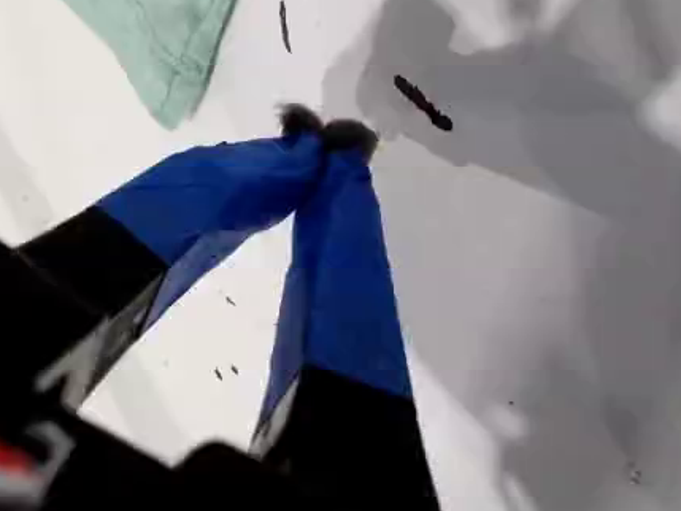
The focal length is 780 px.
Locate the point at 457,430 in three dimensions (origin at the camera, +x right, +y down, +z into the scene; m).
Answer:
(0.025, 0.037, 0.171)

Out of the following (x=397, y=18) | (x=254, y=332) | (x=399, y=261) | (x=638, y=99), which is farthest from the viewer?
(x=254, y=332)

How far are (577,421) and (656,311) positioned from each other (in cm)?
3.1

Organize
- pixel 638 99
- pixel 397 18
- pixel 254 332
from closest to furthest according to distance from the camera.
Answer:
pixel 638 99 → pixel 397 18 → pixel 254 332

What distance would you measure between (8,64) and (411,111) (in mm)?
188

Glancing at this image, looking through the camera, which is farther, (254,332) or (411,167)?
(254,332)

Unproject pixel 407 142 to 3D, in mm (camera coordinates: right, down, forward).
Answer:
(12, -21, 145)

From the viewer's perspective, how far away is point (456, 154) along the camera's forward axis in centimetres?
13.8

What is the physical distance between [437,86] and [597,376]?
57mm

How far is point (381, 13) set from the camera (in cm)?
13.7

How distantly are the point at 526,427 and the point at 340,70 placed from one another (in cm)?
7.8

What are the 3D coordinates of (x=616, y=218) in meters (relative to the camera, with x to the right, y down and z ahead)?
(0.042, -0.006, 0.121)

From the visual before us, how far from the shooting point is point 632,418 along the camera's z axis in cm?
13.6

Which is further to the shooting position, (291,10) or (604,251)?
(291,10)

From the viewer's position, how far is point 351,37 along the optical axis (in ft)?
0.474

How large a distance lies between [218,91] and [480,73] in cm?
7.6

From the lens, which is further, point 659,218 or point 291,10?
point 291,10

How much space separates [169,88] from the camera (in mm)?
195

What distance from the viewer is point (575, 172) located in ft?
0.401

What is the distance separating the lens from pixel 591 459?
0.479 feet

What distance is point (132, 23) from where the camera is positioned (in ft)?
0.650

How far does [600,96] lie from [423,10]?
0.034m

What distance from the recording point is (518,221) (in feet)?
0.441
